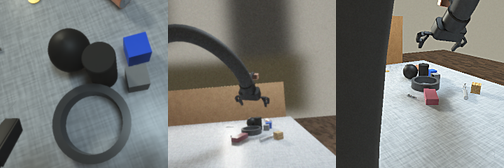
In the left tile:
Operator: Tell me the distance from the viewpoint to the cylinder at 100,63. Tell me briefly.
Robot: The cylinder at 100,63 is at a depth of 20.3 cm.
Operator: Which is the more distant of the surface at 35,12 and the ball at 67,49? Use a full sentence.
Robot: In terms of distance to the camera, between the surface at 35,12 and the ball at 67,49 the larger belongs to the surface at 35,12.
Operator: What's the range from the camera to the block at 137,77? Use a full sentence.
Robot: The block at 137,77 appears at a camera distance of 22.6 cm.
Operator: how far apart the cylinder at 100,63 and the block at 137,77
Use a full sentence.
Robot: Going straight from the cylinder at 100,63 to the block at 137,77 covers 5.4 cm.
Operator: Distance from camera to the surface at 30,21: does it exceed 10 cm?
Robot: yes
